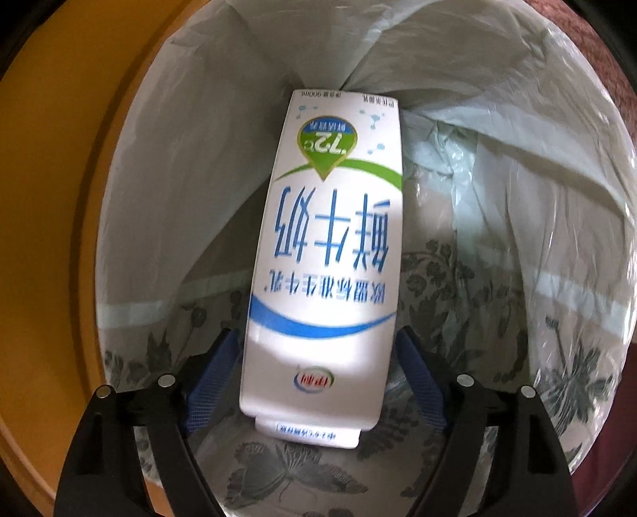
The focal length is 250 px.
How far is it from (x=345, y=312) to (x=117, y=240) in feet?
0.333

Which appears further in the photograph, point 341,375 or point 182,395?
point 341,375

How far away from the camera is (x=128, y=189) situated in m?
0.079

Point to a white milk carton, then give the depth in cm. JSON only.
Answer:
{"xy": [327, 247], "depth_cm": 9.5}

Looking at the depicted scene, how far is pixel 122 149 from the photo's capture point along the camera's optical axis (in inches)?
2.79

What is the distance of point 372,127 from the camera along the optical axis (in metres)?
0.100

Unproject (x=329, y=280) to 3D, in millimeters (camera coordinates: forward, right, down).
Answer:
(94, 6, 6)

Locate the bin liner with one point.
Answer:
(498, 119)

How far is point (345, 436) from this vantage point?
3.68 inches

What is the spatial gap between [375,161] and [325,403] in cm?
10.4

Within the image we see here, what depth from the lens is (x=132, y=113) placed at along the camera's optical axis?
68mm

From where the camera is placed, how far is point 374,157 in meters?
0.098

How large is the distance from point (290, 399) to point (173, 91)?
0.475 ft

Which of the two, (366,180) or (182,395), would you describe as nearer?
(182,395)

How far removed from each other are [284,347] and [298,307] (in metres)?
0.017

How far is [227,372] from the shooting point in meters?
0.096

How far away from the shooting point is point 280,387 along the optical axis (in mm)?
90

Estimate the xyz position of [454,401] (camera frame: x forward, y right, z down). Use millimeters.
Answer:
(65, 49, 47)
